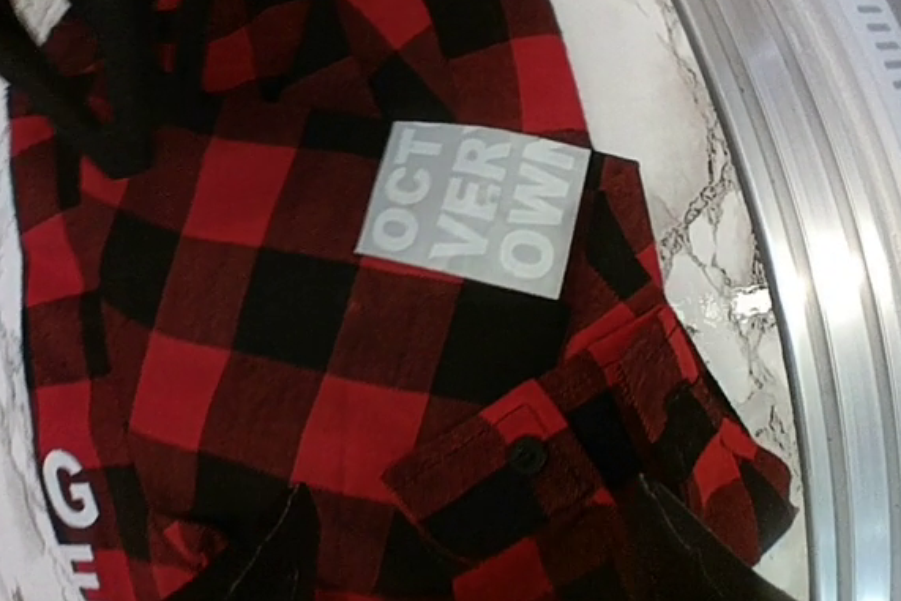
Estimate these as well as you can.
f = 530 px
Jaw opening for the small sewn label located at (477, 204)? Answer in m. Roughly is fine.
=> 0.07 m
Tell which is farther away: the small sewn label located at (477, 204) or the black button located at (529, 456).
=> the small sewn label
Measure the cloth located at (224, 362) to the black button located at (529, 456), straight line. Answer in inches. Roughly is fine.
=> 4 in
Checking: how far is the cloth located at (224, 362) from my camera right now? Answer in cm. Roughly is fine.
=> 17 cm
